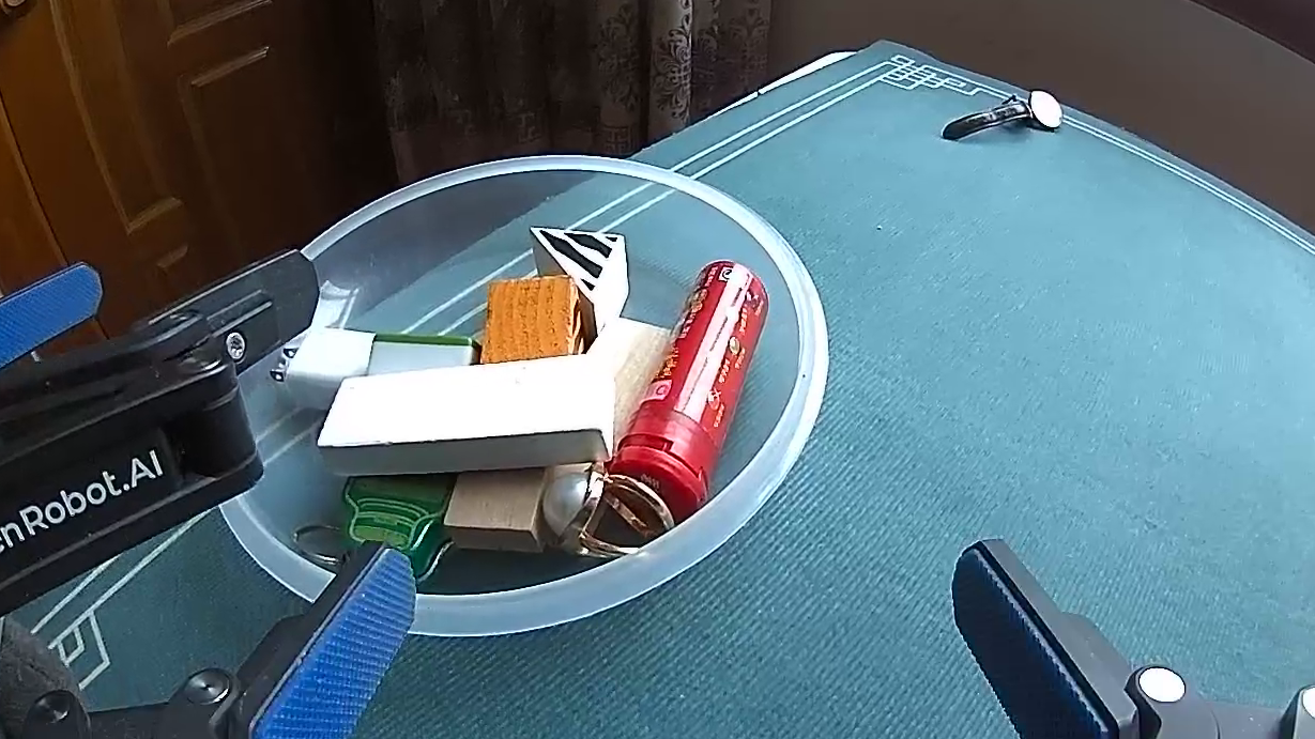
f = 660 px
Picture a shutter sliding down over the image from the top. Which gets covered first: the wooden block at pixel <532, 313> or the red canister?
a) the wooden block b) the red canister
a
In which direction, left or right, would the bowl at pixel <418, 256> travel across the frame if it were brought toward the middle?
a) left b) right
b
